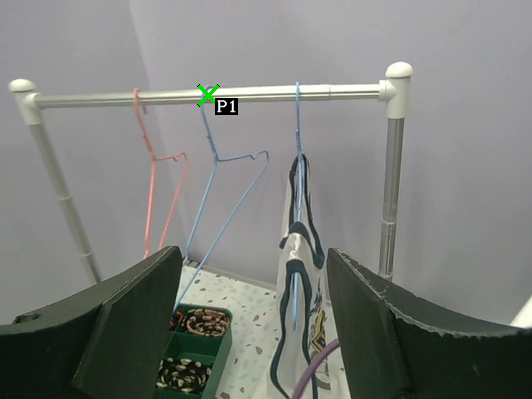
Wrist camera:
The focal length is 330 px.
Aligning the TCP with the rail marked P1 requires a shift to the left.
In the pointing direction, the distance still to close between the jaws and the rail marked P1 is 32 cm.
